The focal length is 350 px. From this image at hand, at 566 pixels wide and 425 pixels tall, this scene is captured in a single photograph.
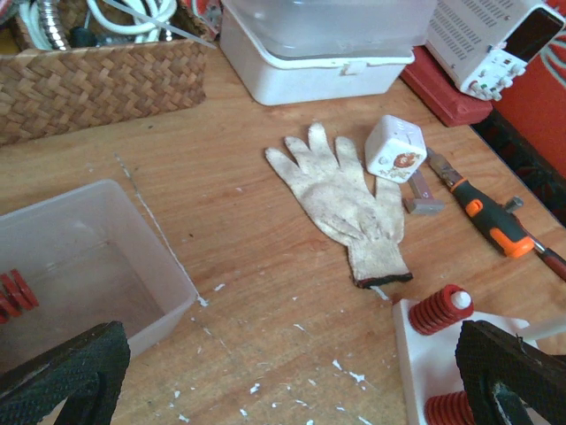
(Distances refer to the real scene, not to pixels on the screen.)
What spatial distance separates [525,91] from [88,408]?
748 mm

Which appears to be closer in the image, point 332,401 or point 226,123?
point 332,401

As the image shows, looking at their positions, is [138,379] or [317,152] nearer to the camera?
[138,379]

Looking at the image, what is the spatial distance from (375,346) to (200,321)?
157 mm

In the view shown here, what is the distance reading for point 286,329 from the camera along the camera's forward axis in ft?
0.967

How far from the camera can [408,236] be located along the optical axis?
0.404m

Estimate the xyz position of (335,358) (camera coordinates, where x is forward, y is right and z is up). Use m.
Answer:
(0.294, 0.040, -0.121)

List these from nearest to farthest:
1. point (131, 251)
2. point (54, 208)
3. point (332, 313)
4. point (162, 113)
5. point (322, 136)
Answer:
1. point (54, 208)
2. point (131, 251)
3. point (332, 313)
4. point (162, 113)
5. point (322, 136)

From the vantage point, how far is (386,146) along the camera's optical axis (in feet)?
1.322

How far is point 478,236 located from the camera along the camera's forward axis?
0.445 m

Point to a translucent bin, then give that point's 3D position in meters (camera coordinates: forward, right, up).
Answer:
(79, 257), at (0.270, -0.166, -0.032)

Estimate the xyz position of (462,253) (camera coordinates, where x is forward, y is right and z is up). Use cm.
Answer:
(41.8, 21.1, -4.5)

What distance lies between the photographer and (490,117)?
0.624 metres

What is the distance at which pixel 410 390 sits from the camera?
0.944ft

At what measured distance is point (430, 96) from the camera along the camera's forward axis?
576 millimetres

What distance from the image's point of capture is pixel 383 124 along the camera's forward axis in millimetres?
422

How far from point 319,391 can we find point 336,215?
17.7cm

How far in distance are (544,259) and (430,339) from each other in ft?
0.855
